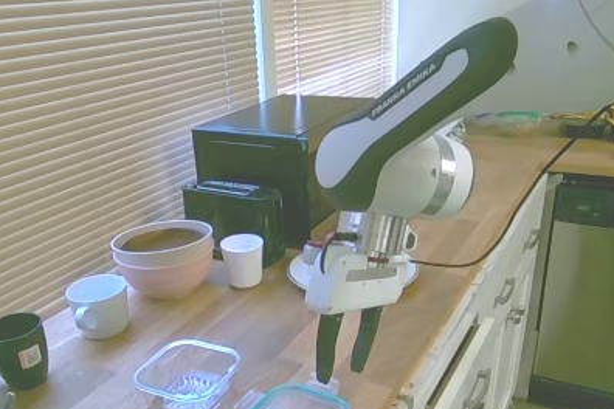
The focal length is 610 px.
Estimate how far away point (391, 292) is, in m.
0.843
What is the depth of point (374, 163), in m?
0.597
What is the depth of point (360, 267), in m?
0.761
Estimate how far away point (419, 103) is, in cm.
54.4
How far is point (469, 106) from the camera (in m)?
0.520
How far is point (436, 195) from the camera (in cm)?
65.4
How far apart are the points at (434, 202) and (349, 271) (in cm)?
13.8
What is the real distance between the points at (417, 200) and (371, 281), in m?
0.163
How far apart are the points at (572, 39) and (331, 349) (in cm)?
43.7
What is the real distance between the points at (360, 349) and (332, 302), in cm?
15.5
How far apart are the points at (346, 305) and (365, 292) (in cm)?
4.2
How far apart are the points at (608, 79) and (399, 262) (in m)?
0.400
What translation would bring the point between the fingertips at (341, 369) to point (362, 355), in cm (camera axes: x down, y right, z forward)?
-1.6, 3.1, 2.6
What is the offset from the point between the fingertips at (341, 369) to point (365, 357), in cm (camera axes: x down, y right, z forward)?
-1.4, 3.5, 2.3
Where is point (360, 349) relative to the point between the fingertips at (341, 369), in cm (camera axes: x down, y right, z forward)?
-2.4, 2.9, 2.6
